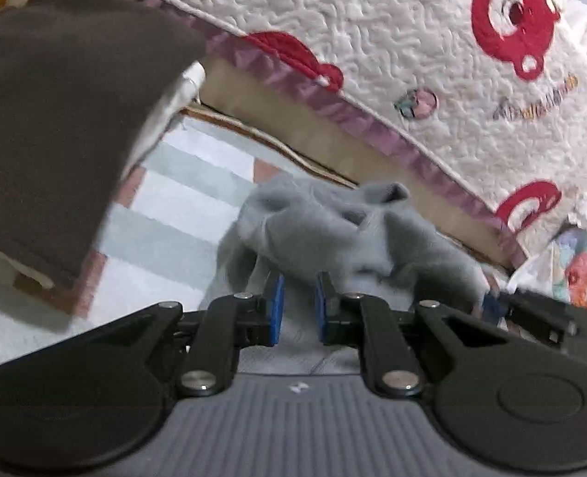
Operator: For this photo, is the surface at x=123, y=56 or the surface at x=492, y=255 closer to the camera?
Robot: the surface at x=123, y=56
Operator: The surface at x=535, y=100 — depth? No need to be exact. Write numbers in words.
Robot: twenty-one inches
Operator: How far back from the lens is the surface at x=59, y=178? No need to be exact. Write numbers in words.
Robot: seven inches
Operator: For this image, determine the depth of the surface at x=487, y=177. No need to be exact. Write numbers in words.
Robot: twenty-six inches
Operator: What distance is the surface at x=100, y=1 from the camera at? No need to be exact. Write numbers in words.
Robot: ten inches
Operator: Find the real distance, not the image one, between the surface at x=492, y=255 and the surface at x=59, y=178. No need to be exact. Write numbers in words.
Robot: thirty-eight inches
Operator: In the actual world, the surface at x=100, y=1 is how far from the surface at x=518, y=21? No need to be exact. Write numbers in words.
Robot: twenty-seven inches
